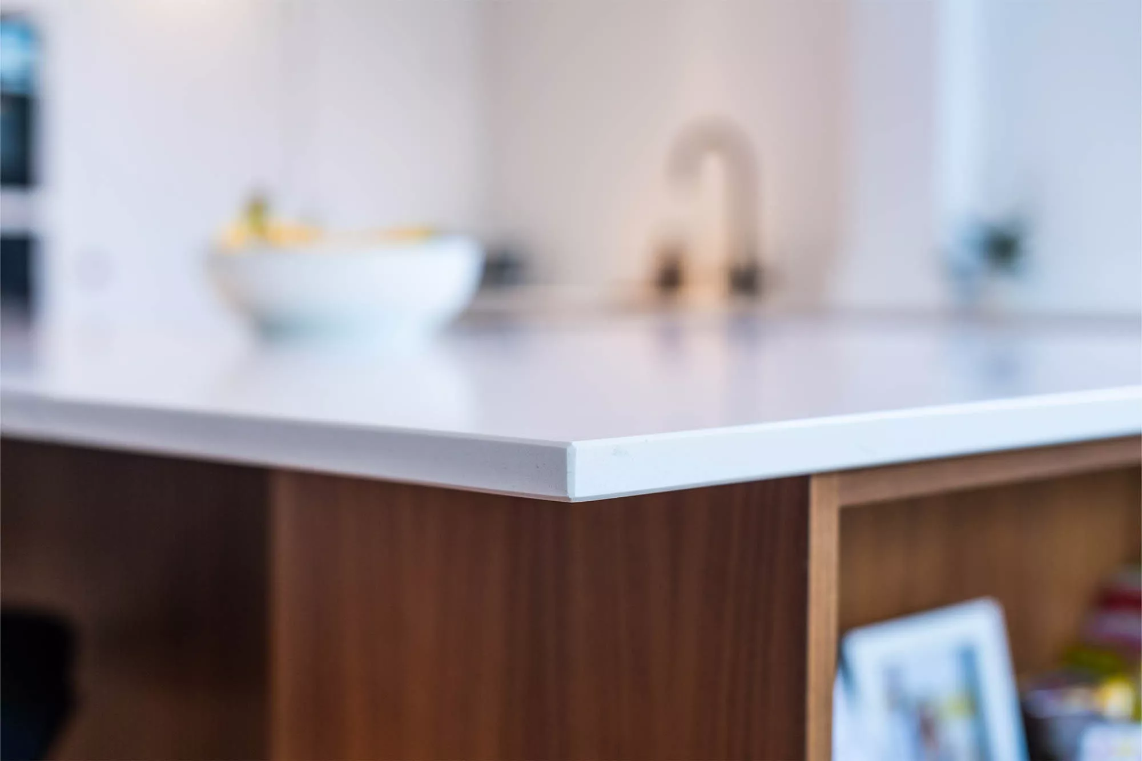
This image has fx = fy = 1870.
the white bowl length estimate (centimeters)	31
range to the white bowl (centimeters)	224
